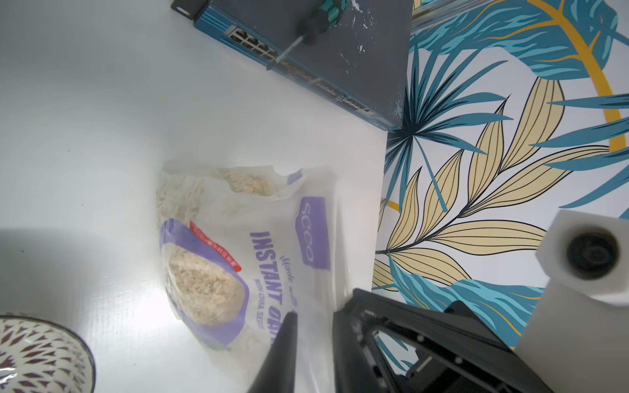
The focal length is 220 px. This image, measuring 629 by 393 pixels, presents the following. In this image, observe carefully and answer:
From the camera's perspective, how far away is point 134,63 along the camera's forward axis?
0.655 feet

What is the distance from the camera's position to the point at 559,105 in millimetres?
393

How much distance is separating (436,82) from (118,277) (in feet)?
2.21

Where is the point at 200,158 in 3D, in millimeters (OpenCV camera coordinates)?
(-127, -39, 245)

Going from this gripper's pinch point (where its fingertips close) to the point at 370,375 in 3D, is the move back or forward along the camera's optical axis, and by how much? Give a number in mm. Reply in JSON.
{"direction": "back", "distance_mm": 33}

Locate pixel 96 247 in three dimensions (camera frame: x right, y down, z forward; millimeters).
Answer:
(-188, 42, 190)

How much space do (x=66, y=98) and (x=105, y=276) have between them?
0.465 ft

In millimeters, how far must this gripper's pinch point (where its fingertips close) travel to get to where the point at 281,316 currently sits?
27

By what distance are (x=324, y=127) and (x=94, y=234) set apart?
323mm

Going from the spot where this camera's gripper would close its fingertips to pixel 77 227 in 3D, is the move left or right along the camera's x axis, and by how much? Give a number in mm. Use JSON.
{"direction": "left", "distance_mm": 195}

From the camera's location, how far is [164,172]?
8.36 inches

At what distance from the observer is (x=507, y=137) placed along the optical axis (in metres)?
0.44

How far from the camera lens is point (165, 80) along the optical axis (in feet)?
0.71

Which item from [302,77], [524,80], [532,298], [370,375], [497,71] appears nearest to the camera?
[370,375]

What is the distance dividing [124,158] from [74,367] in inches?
5.99

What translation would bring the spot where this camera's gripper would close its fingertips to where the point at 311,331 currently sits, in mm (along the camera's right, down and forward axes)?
(-1, 9, 8)

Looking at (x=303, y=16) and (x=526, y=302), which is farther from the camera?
(x=526, y=302)

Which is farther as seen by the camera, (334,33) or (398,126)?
(398,126)

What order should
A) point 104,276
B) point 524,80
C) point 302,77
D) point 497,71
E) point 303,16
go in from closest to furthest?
point 104,276
point 303,16
point 302,77
point 524,80
point 497,71

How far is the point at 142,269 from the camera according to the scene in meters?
0.21

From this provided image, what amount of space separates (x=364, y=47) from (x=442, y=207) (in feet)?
1.19

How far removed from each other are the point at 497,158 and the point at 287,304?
0.53 metres

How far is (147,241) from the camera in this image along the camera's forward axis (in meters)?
0.22

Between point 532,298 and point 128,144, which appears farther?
point 532,298

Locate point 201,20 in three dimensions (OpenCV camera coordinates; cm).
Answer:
(-11.2, -16.4, 22.0)

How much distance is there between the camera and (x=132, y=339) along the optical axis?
213 millimetres

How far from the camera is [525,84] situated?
427 mm
